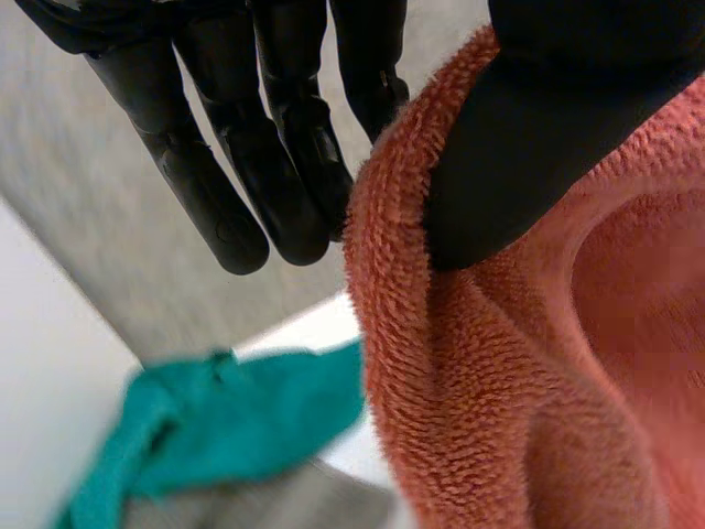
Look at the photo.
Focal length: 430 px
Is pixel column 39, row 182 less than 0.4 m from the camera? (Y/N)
N

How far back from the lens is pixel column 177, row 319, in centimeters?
Maybe 68.3 cm.

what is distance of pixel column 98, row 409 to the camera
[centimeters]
54.3 cm.

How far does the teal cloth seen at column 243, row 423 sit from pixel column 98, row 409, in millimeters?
Best guess: 269 mm.

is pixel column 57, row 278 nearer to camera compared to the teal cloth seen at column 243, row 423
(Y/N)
N

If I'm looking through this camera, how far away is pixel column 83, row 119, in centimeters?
Around 56.8 cm.

